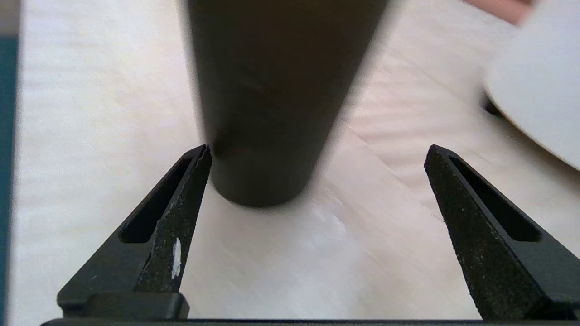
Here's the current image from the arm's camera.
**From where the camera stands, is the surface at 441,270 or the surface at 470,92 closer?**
surface at 441,270

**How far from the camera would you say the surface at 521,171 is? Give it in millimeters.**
213

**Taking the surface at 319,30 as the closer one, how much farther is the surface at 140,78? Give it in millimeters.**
129

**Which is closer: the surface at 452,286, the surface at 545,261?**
surface at 545,261

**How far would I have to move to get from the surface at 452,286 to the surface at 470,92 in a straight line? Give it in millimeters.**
228

